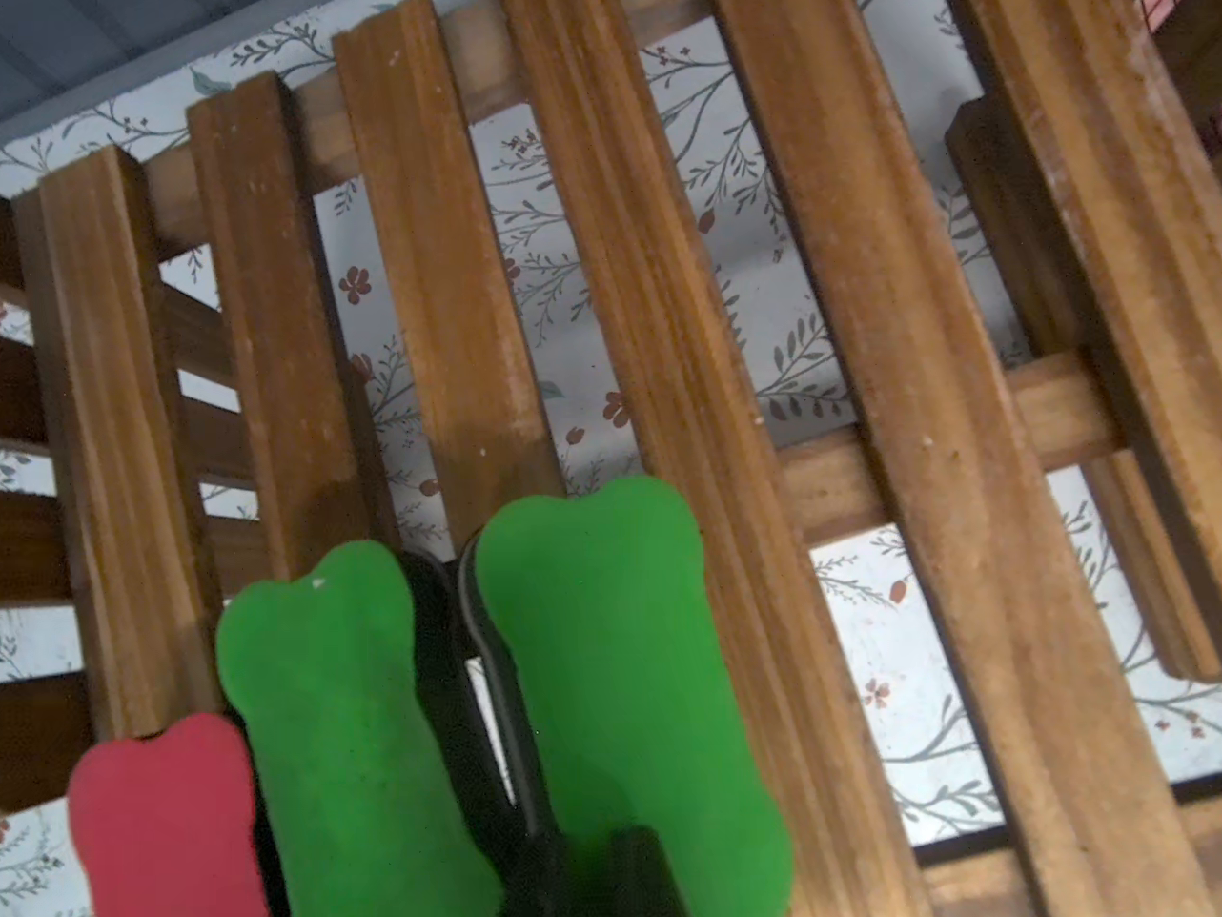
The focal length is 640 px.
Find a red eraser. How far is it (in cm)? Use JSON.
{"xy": [173, 881], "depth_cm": 11.1}
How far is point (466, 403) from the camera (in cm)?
12.8
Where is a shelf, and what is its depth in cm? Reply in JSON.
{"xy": [955, 445], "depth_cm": 11.2}
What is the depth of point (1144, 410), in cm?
10.7
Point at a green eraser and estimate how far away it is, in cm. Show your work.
Location: (623, 683)
Edge pixels: (539, 752), (734, 694)
Span in the image = sqrt((734 - 539)^2 + (752 - 694)^2) = 203 px
Physical span: about 3.2 cm
Depth = focal length * physical span / span in the image = 640 * 3.2 / 203 = 10.1 cm
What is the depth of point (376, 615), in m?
0.109
